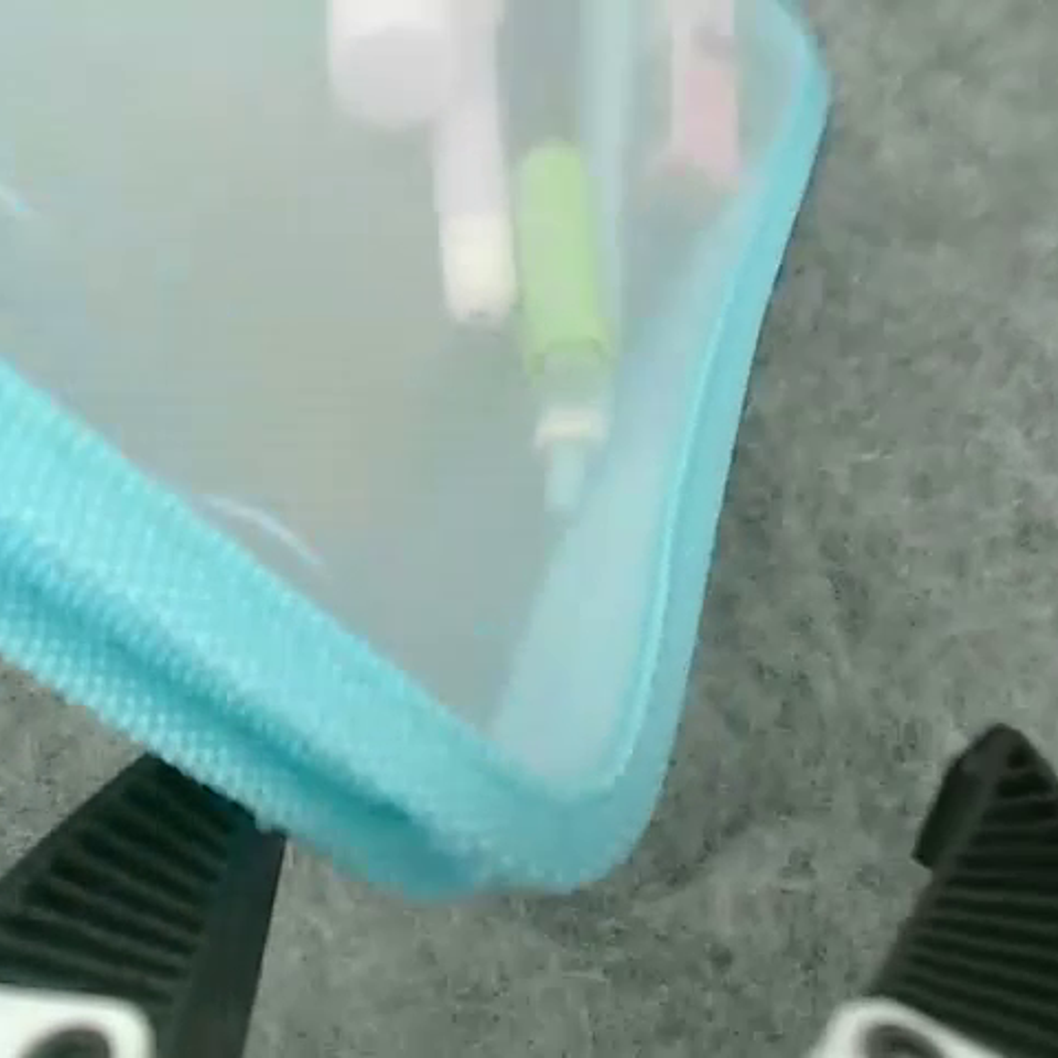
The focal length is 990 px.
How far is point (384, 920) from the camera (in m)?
0.191
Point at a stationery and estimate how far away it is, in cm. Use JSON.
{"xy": [560, 287], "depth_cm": 18.2}
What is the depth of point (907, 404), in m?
0.216
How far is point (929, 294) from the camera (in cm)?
21.9
